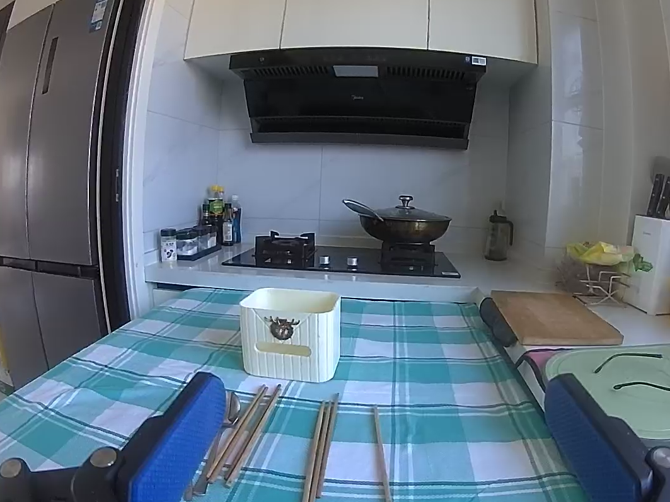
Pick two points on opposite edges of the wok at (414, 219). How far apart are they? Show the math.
True span ≈ 30.3 cm
Edges: (360, 219), (450, 219)
Span in pixels = 450 - 360 = 90 px
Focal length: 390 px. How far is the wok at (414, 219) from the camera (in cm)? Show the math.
Distance = focal length · true span / span in pixels = 390 · 30.3 / 90 = 131.3 cm
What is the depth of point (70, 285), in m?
1.039
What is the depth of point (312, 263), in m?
1.268
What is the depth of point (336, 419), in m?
0.520
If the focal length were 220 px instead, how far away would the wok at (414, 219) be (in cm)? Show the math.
Distance = focal length · true span / span in pixels = 220 · 30.3 / 90 = 74.1 cm
